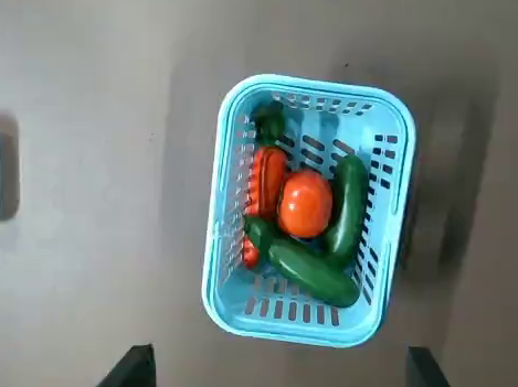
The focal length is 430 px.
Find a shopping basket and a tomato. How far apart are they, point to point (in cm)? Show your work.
Shopping basket: pixel (308, 326), depth ≈ 47.0 cm
Tomato: pixel (306, 205), depth ≈ 51.4 cm
Offset in the image plane ≈ 13.3 cm
Depth offset = 51.4 - 47.0 = 4.4 cm
Distance = sqrt(offset in the image plane^2 + depth offset^2) = sqrt(13.3^2 + 4.4^2) = 14.0 cm
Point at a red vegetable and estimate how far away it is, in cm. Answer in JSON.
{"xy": [264, 184], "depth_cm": 54.4}
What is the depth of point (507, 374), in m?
0.630
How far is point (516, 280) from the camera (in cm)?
60.6
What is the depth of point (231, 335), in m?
0.621
